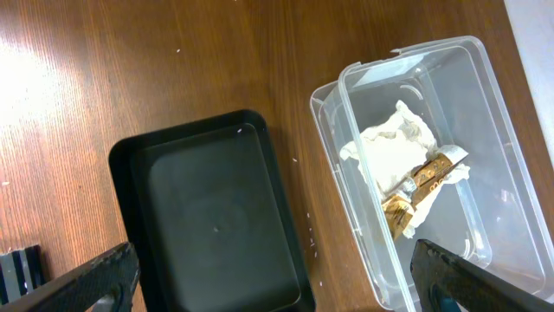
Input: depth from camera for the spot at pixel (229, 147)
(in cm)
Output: The camera is separated from the spot at pixel (229, 147) by 37.6 centimetres.
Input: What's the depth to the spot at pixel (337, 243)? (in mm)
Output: The depth of the spot at pixel (337, 243) is 389 millimetres.
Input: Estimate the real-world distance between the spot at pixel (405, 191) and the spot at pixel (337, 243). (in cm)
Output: From the spot at pixel (405, 191) to the spot at pixel (337, 243) it is 11.6 centimetres.
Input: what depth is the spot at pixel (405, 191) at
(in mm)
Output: Relative to the camera, the spot at pixel (405, 191) sits at a depth of 373 millimetres.
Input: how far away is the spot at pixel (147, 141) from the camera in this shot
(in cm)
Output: The spot at pixel (147, 141) sits 34.8 centimetres from the camera.
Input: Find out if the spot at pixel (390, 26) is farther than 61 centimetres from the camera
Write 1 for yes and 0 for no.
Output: 0
